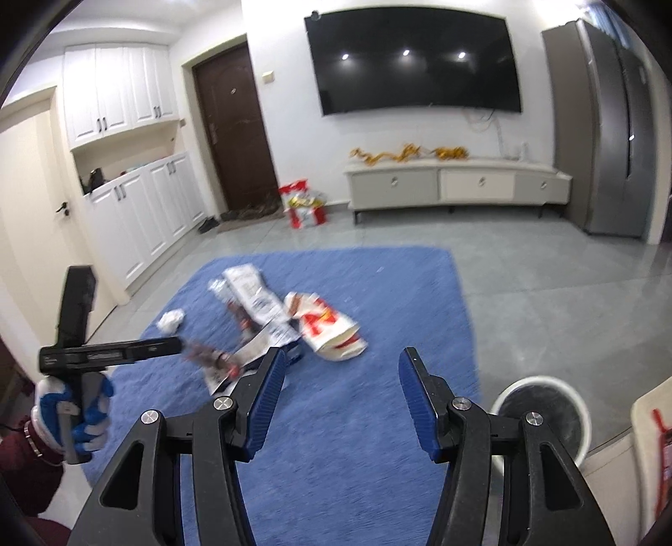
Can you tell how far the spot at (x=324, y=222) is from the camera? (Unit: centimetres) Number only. 199.0
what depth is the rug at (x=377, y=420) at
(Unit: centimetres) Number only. 23.8
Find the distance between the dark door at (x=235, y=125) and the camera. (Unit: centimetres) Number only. 223.7
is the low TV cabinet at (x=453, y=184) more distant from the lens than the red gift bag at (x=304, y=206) No.
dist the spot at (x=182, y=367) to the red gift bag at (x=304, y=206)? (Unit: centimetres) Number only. 169.6
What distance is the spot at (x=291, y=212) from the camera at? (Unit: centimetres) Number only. 194.6
